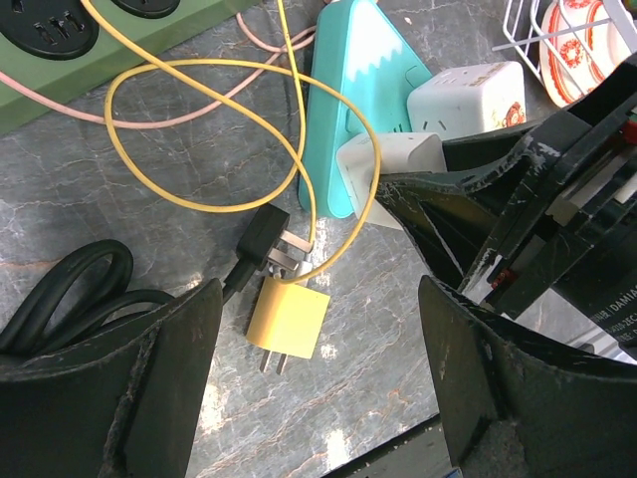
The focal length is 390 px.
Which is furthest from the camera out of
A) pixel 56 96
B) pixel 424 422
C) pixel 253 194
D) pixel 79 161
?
pixel 424 422

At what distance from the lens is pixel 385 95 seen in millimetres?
258

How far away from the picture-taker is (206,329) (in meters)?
0.130

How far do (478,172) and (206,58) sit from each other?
0.558ft

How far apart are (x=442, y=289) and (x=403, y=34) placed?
0.887 ft

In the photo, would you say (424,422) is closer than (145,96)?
No

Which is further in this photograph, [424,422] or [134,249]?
[424,422]

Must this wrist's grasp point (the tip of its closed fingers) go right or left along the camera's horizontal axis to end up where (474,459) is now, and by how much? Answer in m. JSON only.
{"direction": "right", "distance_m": 0.039}

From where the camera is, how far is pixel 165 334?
0.318 feet

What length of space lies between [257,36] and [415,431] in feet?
1.118

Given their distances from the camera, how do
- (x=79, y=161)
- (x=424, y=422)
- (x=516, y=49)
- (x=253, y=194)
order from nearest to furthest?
(x=79, y=161) < (x=253, y=194) < (x=424, y=422) < (x=516, y=49)

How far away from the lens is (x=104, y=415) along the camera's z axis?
7.0 cm

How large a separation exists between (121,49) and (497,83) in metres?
0.208

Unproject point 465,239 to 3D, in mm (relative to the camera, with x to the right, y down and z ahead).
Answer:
(64, 0, 178)

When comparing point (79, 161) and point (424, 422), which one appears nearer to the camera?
point (79, 161)

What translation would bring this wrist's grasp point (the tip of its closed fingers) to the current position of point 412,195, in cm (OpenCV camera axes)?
(4.5, -4.1, 4.4)

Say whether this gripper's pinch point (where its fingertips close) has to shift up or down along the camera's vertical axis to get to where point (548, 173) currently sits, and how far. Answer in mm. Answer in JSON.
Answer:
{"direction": "up", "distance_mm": 38}

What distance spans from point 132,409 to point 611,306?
5.87 inches

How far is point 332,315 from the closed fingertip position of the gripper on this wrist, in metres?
0.143

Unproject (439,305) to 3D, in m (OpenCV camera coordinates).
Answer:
(0.036, 0.020, 0.123)

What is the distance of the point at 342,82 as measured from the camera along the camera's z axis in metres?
0.233

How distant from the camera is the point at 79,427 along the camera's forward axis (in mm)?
63

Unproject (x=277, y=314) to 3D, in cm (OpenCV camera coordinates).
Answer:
(-2.8, 4.4, 23.1)

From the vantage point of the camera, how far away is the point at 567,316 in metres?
0.518

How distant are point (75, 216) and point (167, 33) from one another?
10.2cm

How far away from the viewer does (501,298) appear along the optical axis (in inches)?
6.43

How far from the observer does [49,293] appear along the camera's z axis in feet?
0.547
